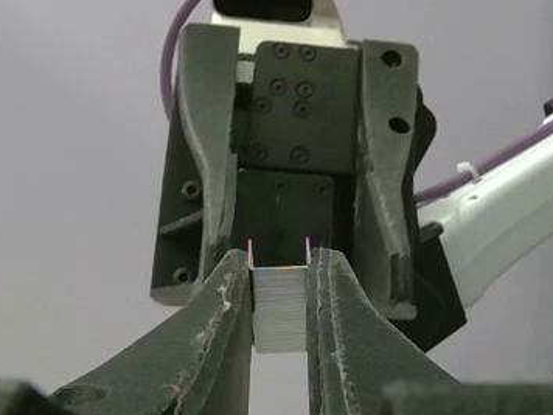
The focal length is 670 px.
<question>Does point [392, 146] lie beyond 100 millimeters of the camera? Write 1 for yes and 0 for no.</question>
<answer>1</answer>
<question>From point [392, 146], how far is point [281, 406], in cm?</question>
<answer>It's about 62.9 centimeters.</answer>
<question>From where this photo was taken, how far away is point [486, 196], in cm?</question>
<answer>37.7 centimeters or so.</answer>
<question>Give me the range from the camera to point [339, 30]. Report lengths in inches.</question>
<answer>10.6 inches from the camera.</answer>
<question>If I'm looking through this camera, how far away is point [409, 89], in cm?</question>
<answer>About 23.1 centimeters from the camera.</answer>
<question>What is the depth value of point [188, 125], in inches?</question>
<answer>About 8.3 inches.</answer>
